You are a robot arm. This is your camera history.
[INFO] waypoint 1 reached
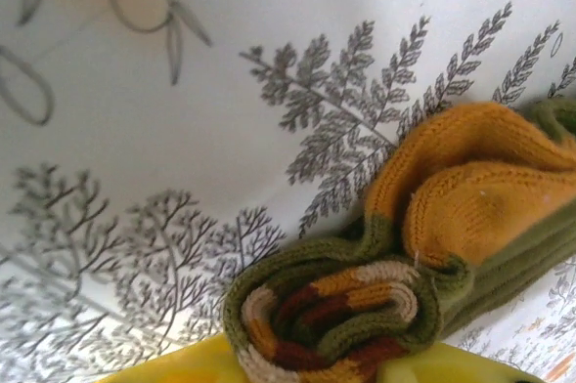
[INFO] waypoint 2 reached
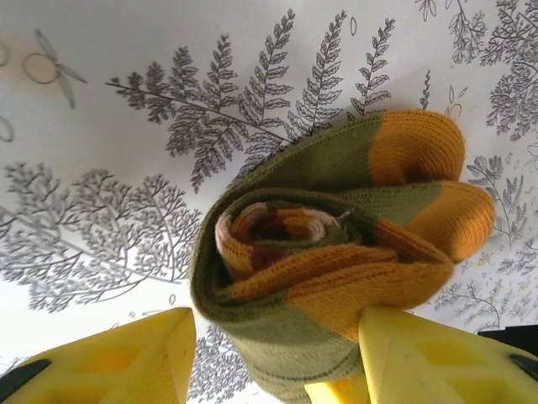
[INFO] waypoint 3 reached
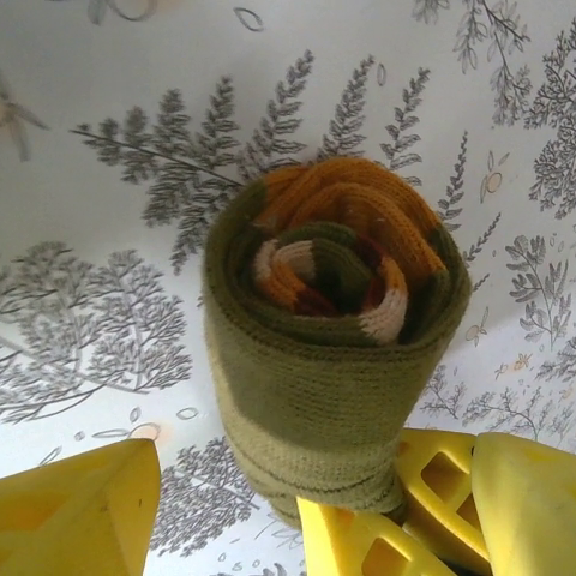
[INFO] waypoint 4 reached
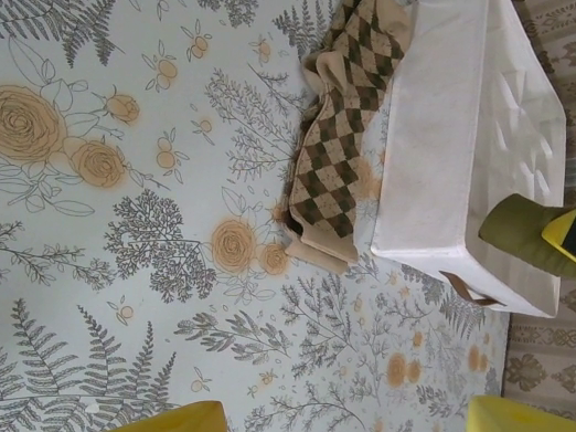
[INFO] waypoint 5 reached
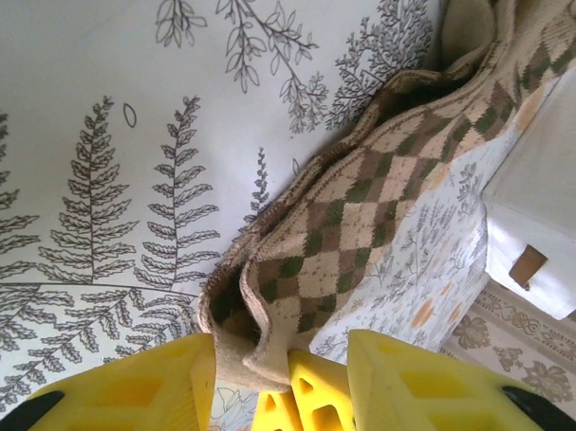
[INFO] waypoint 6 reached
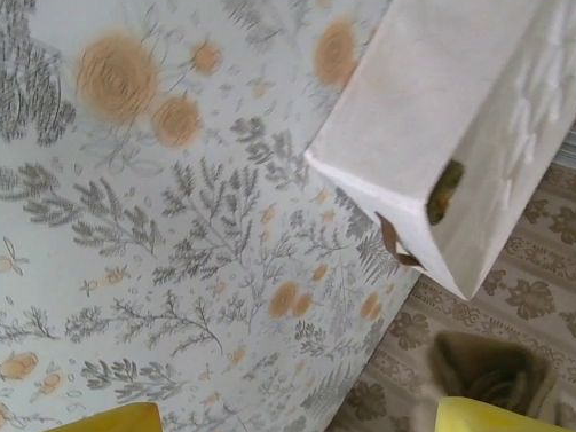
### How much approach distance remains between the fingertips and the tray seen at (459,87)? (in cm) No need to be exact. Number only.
25

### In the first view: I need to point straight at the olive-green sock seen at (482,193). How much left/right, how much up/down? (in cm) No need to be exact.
4 to the right, 4 up

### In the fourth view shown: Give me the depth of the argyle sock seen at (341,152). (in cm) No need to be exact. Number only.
41

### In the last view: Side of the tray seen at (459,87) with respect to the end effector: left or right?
right

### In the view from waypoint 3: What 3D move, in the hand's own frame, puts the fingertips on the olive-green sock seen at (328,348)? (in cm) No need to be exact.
0 to the right, 2 up, 1 forward

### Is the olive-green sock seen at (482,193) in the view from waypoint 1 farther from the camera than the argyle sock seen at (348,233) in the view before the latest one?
no

